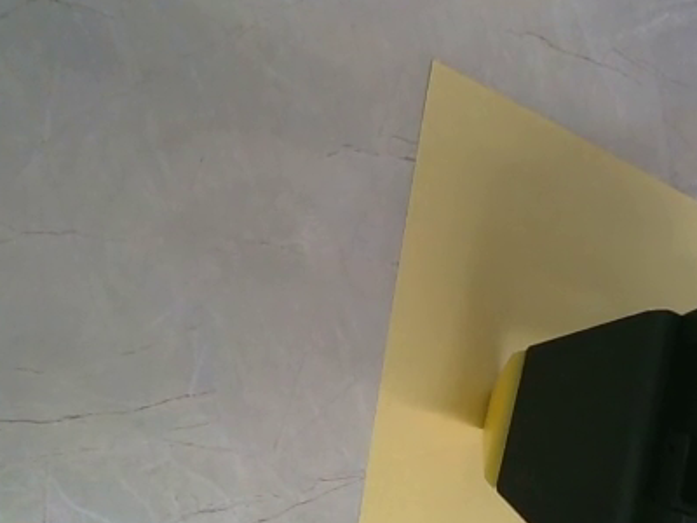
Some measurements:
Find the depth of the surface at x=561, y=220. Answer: 21.9 cm
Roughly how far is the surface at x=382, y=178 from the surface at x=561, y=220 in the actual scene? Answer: 7.6 cm
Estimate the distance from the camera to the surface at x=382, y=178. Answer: 17.4 cm
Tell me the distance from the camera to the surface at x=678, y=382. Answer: 13.7 cm
